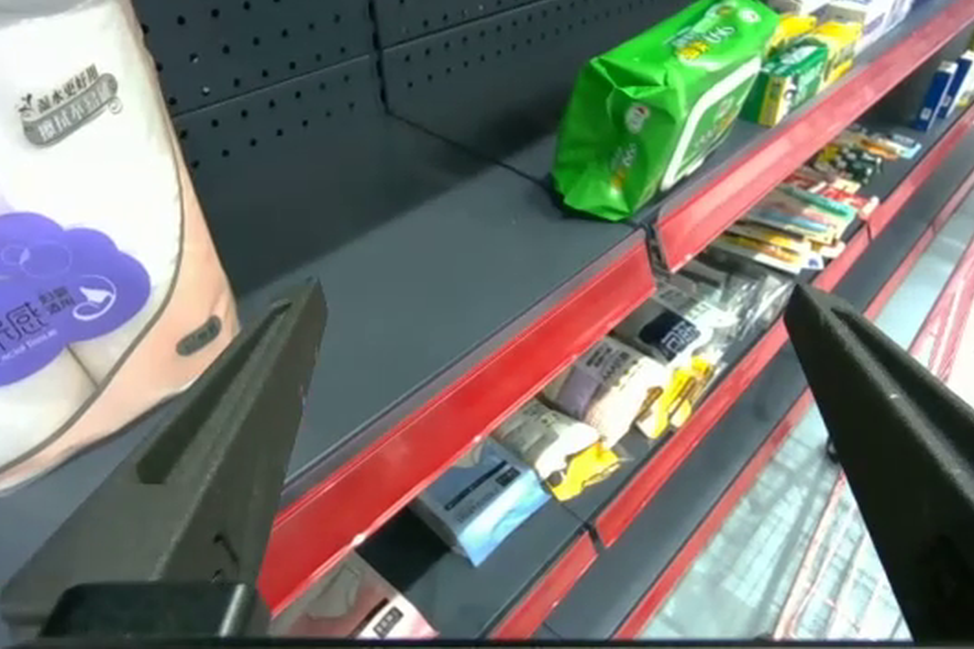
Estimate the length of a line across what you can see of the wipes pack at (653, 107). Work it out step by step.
True size ≈ 20.9 cm
Endpoints: (554, 177), (776, 21)
Size in the image = √((776 − 554)² + (177 − 21)²) = 271 px
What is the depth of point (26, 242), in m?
0.241
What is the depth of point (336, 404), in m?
0.318
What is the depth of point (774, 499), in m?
1.306
